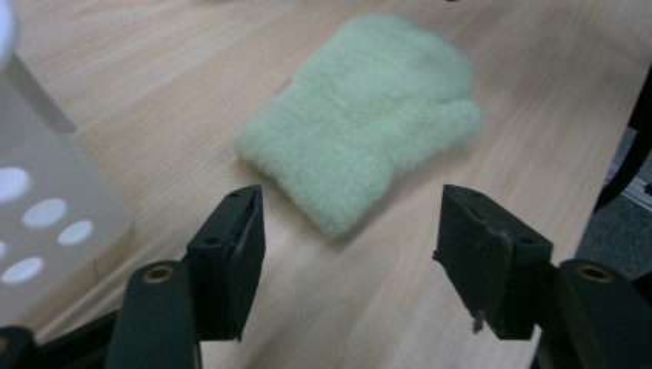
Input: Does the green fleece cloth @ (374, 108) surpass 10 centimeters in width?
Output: no
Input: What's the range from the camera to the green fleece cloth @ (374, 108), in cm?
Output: Depth: 13.5 centimeters.
